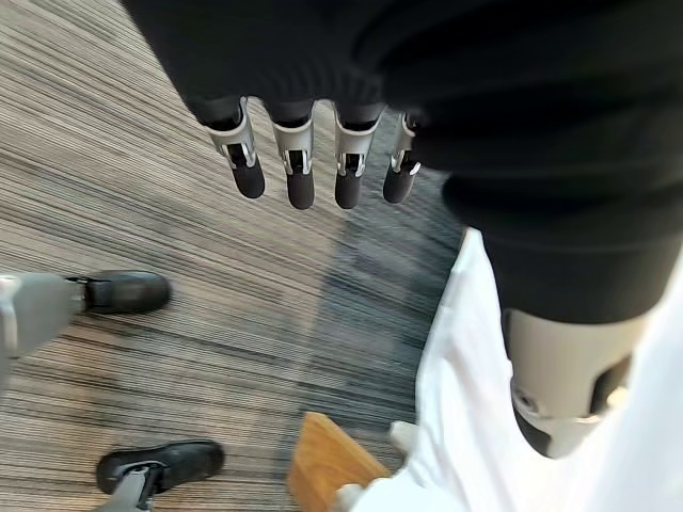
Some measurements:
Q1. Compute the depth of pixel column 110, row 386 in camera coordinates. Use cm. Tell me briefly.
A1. The z-distance from the camera to pixel column 110, row 386 is 51.8 centimetres.

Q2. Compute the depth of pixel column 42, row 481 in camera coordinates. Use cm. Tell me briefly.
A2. The z-distance from the camera to pixel column 42, row 481 is 48.3 centimetres.

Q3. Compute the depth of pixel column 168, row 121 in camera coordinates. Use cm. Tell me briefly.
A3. The z-distance from the camera to pixel column 168, row 121 is 53.6 centimetres.

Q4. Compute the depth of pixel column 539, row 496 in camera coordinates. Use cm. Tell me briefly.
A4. The z-distance from the camera to pixel column 539, row 496 is 21.5 centimetres.

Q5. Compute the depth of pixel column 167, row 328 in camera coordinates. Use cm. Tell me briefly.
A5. The z-distance from the camera to pixel column 167, row 328 is 54.7 centimetres.

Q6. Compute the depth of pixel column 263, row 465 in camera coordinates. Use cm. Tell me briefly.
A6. The z-distance from the camera to pixel column 263, row 465 is 60.7 centimetres.

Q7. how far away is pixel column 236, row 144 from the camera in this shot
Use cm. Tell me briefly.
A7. Pixel column 236, row 144 lies at roughly 14.0 centimetres from the camera.

